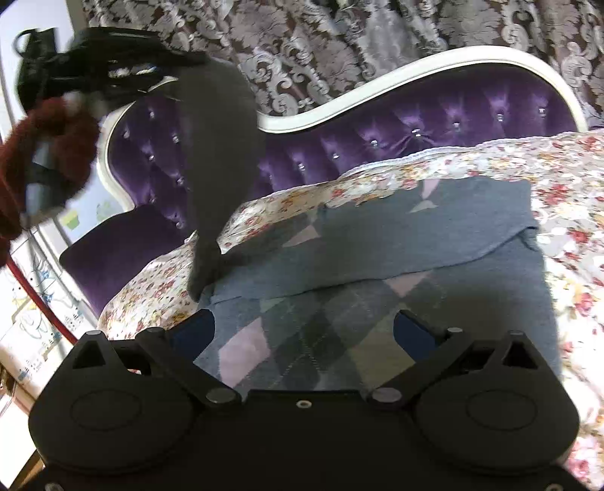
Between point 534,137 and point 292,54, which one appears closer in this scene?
point 534,137

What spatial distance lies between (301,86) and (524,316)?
651 mm

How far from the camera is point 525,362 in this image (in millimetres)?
63

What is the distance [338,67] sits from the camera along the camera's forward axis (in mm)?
523

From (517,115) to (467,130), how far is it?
115 millimetres

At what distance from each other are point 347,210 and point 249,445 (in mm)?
393

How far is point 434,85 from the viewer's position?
43.6cm

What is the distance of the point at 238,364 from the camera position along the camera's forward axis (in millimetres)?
231

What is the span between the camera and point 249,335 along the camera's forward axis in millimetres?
258

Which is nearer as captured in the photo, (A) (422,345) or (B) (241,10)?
(A) (422,345)

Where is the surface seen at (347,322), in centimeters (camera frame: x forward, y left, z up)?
(21.6, -3.3, -5.8)

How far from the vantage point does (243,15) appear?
1.617 feet

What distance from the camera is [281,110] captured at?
0.65m

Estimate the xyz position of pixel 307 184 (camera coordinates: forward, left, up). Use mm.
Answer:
(663, -5, 154)

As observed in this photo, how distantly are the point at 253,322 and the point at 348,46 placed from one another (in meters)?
0.56

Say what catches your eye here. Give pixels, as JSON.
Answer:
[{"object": "floral cover", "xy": [566, 196]}, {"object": "sleeve", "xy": [215, 151]}]

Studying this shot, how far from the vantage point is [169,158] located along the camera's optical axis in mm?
697

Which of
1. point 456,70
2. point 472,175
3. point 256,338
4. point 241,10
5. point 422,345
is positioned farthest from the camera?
point 241,10
